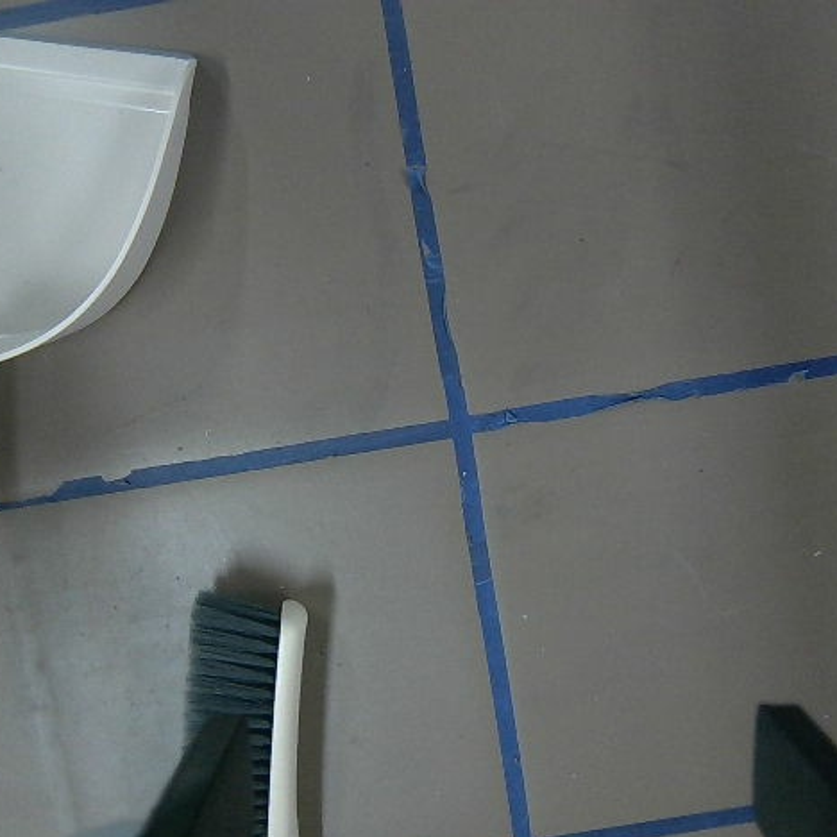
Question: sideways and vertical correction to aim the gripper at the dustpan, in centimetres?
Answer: left 22.3, up 16.4

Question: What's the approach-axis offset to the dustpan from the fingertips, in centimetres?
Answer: 27.9

